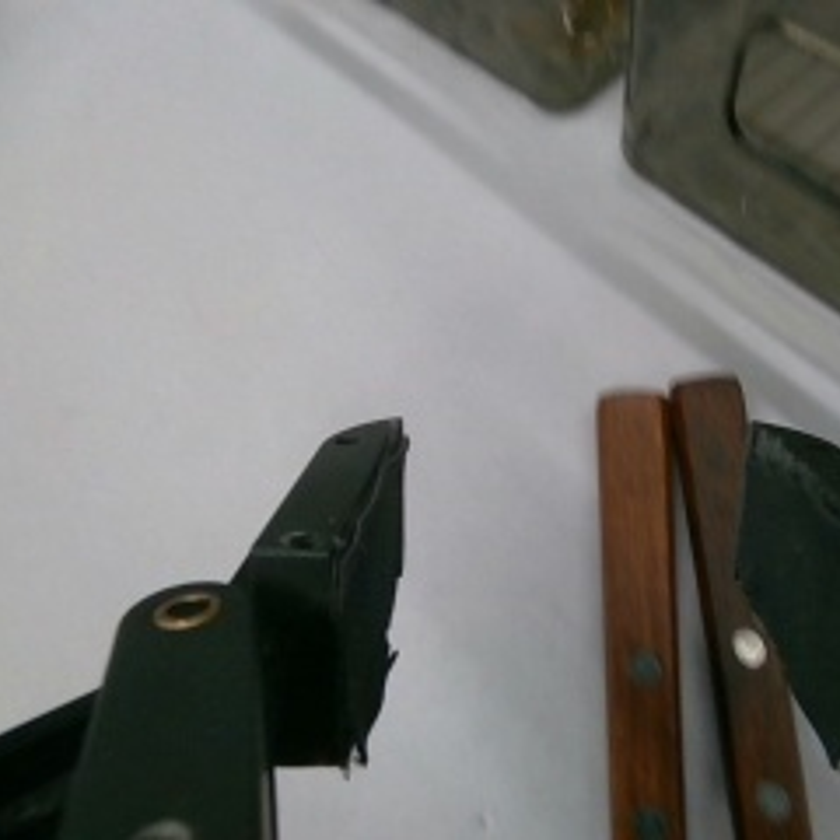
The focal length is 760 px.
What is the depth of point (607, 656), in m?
0.149
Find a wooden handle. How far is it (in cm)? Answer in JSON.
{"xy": [638, 575], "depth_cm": 15.4}
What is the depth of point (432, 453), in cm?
18.0
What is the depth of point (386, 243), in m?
0.210
